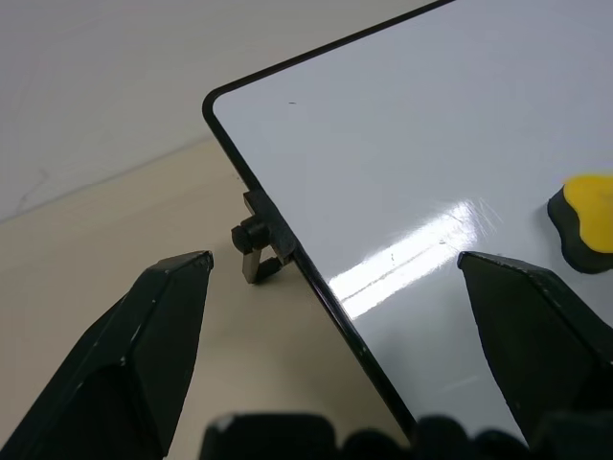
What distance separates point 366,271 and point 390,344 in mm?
28

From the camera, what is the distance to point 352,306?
0.136 metres

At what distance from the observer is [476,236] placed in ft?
0.485

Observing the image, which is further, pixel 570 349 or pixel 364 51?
pixel 364 51

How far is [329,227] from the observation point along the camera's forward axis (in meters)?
0.151

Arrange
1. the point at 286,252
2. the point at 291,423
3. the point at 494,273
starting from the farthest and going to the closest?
1. the point at 286,252
2. the point at 494,273
3. the point at 291,423

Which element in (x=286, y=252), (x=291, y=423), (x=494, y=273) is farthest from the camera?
(x=286, y=252)

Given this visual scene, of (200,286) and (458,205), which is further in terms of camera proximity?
(458,205)

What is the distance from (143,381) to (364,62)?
17.5 cm

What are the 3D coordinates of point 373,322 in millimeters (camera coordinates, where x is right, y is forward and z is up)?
(23, 133, -32)

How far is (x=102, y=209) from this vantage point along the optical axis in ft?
1.031

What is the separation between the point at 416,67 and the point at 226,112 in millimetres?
96

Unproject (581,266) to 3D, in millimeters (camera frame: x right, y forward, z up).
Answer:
(104, 142, -13)

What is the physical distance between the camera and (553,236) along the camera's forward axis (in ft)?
0.488

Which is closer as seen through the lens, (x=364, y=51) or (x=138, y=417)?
(x=138, y=417)

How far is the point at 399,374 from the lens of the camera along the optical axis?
0.123m

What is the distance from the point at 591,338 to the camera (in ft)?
0.203

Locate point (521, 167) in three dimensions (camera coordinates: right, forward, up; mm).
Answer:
(92, 161, 28)

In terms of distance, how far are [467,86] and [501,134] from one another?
0.031 metres

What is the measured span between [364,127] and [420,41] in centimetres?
6.5

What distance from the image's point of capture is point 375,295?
137 mm

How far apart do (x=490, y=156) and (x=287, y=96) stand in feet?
0.314

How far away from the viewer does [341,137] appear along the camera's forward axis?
0.169m
